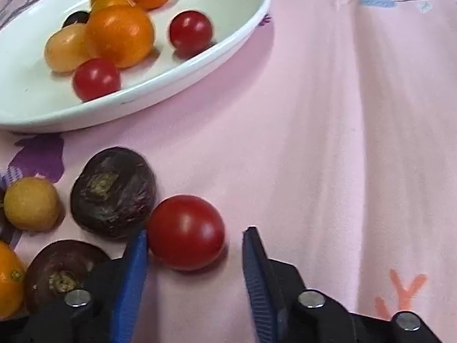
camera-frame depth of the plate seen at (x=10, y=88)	232 mm.
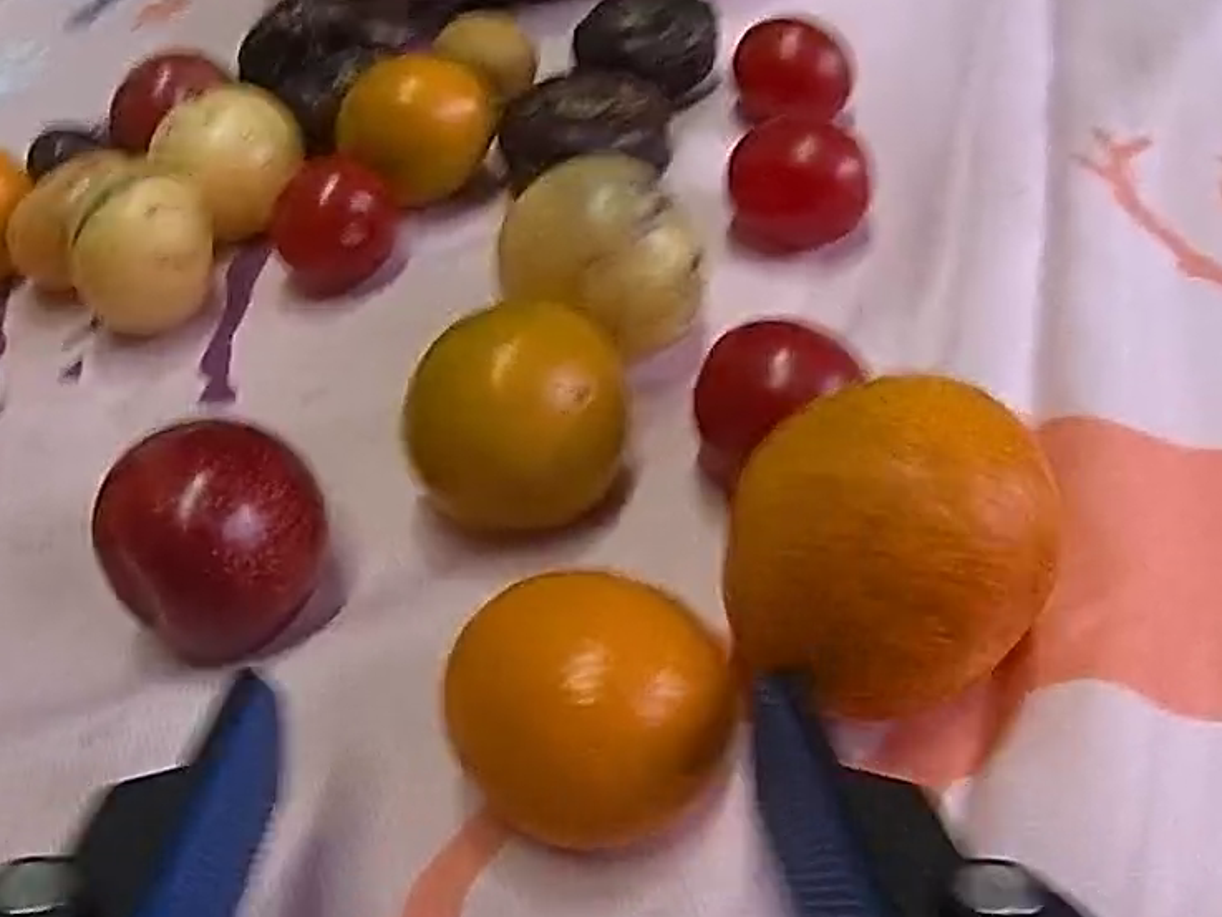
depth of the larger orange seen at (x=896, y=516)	111 mm.
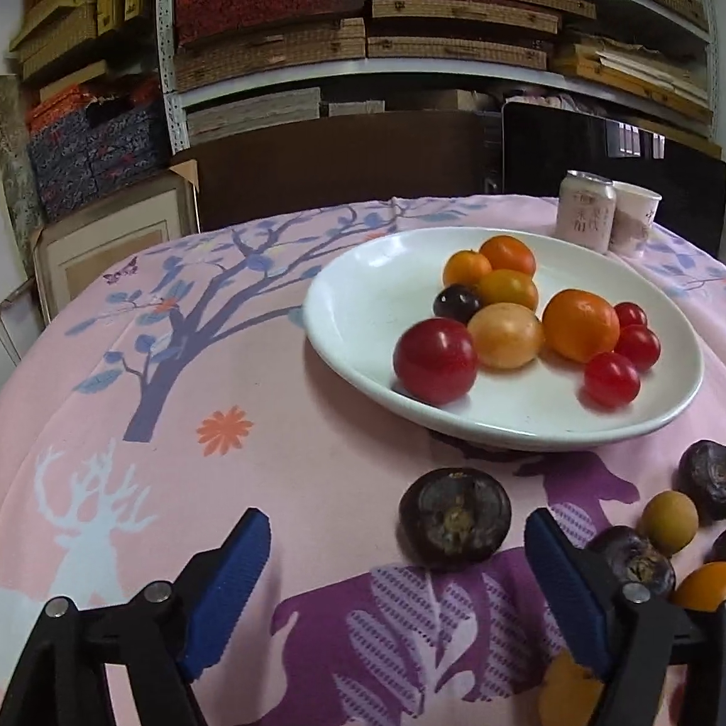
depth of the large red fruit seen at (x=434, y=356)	169 mm.
